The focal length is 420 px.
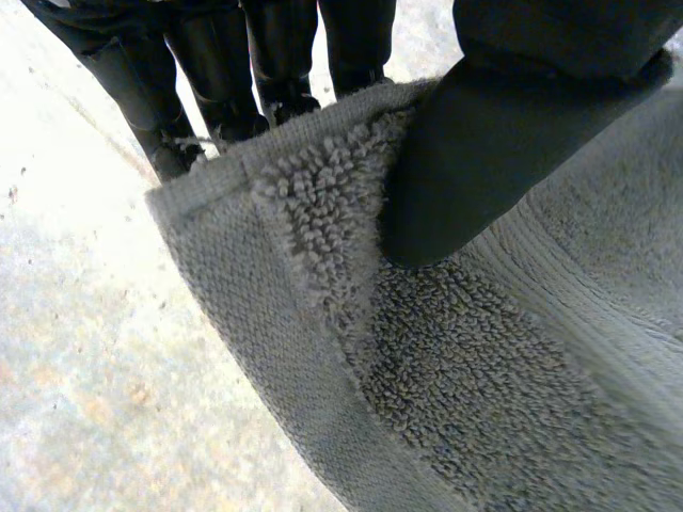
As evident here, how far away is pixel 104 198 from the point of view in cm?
67.6

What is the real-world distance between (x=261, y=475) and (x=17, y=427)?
0.354m

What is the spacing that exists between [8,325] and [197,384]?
0.283 meters

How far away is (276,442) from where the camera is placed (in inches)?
26.63

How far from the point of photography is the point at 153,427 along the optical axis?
24.86 inches

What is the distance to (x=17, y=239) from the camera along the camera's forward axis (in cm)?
62.9

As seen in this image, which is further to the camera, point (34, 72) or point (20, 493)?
point (34, 72)

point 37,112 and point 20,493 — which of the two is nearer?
point 20,493

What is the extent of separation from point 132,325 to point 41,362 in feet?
0.428

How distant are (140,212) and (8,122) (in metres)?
0.243

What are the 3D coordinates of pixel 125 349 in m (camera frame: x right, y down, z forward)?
(-0.335, 0.139, 0.641)

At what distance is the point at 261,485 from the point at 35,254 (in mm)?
500

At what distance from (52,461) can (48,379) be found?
0.114 m

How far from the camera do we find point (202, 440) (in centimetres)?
64.6

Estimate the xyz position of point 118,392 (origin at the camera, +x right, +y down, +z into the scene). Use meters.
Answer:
(-0.338, 0.200, 0.628)

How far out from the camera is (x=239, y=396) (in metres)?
0.674

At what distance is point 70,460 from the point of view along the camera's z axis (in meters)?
0.594

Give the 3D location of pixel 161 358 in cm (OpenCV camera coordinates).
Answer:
(-28.3, 15.6, 65.3)

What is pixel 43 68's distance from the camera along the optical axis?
69.0cm

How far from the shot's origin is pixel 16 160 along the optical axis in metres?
0.651
